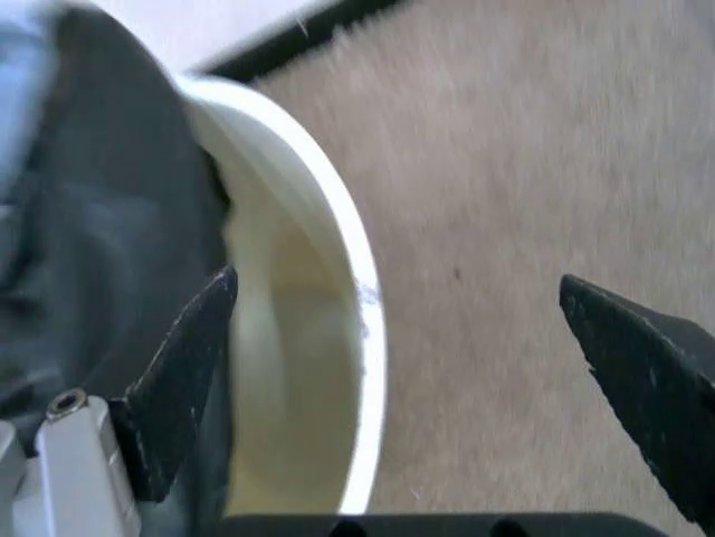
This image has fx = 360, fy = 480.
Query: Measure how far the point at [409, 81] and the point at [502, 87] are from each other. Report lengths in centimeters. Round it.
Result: 12 cm
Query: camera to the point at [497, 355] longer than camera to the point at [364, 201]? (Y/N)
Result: N
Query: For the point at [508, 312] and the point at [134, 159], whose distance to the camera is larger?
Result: the point at [508, 312]
